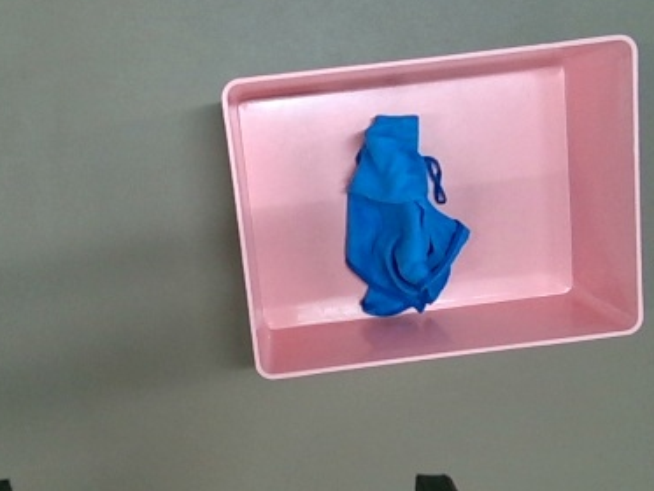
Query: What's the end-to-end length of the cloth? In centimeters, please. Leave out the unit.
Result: 17.3
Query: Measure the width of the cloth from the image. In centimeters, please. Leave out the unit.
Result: 9.3
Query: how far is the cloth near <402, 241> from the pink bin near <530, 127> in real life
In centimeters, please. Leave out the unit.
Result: 16.8
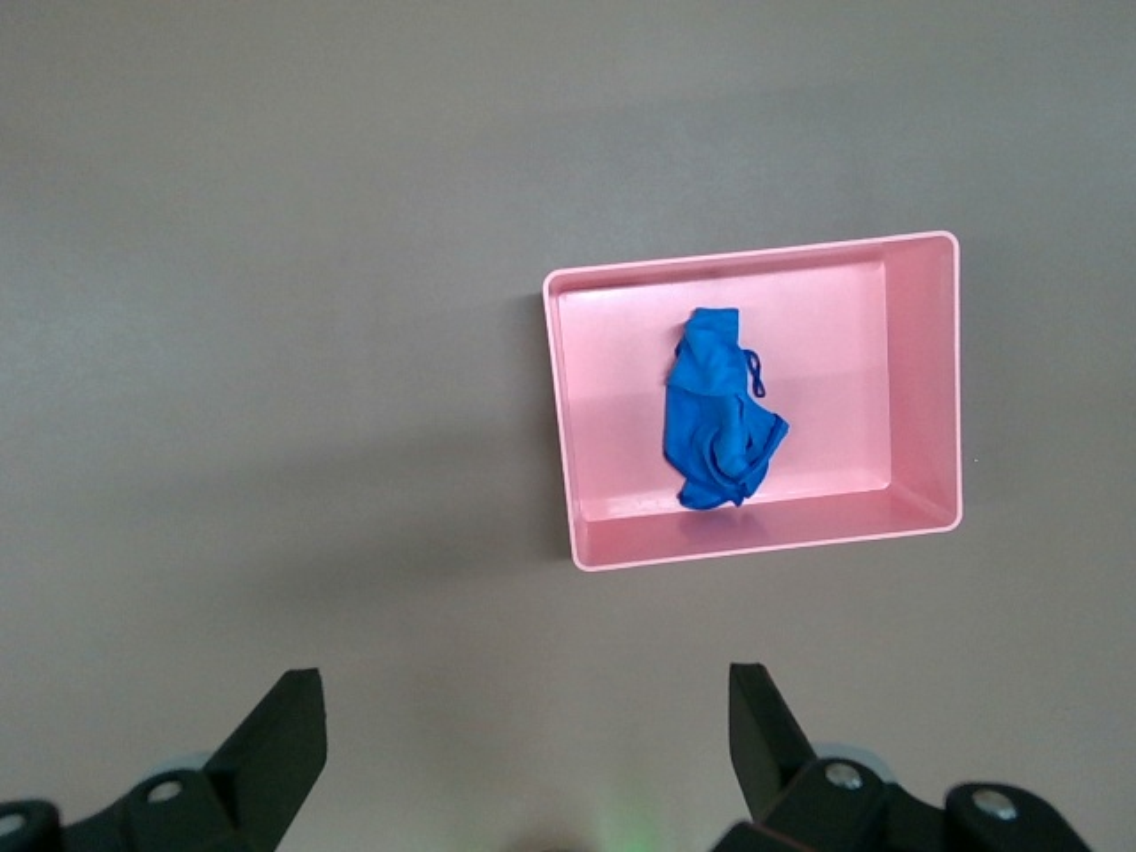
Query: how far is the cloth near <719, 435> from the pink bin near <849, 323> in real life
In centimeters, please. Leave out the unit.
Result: 16.7
